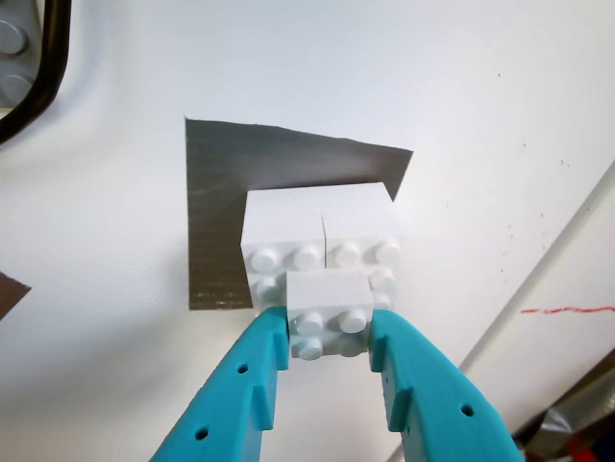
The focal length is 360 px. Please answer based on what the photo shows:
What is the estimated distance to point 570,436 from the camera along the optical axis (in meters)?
0.21

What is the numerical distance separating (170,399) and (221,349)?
3.1cm

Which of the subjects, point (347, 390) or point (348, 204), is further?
point (347, 390)

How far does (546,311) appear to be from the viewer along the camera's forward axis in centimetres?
13.8

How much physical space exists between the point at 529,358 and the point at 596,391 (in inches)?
2.98

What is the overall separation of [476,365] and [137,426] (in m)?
0.14

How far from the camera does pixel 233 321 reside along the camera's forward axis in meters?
0.11

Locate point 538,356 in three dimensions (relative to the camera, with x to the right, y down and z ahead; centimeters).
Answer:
(10.8, 4.6, 16.3)

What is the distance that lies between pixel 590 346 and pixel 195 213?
18.6cm

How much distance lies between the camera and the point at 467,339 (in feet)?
0.46

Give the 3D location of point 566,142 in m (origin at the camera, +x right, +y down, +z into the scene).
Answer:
(0.066, -0.027, 0.090)

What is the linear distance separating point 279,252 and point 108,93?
0.136ft

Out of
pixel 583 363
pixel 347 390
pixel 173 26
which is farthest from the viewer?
pixel 583 363

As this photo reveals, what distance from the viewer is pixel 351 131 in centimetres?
7.7

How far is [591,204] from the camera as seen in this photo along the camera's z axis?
10.5 cm

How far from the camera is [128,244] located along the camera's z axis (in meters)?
0.08

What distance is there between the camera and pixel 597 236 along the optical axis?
114 millimetres

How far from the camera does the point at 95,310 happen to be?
0.10 m

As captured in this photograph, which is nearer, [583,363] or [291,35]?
[291,35]

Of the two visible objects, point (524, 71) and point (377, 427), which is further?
point (377, 427)

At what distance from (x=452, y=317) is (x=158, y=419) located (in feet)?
0.37

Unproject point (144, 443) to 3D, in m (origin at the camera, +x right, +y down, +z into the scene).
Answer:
(-0.059, 0.074, 0.142)

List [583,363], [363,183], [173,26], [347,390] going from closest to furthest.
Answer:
1. [173,26]
2. [363,183]
3. [347,390]
4. [583,363]
